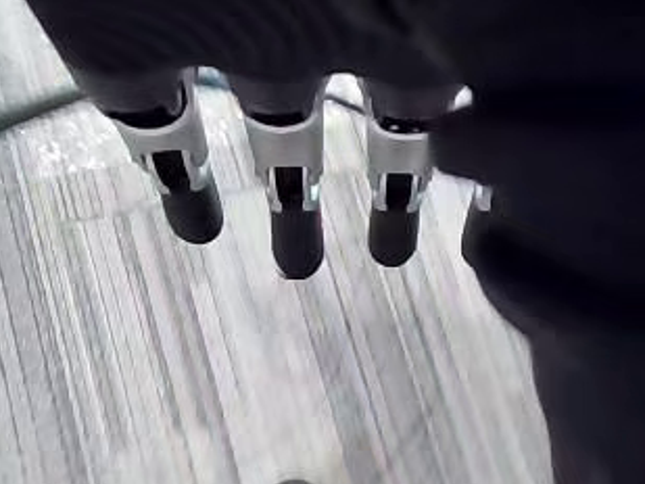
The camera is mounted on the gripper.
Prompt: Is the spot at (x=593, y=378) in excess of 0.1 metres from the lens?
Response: No.

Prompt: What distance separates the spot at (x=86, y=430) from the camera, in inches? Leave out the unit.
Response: 22.4

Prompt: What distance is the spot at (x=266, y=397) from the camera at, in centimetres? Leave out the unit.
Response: 59.6

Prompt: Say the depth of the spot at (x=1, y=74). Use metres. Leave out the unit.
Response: 0.662

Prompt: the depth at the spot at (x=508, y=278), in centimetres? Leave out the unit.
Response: 6.6

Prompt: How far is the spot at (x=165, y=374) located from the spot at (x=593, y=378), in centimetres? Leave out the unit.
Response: 57.1

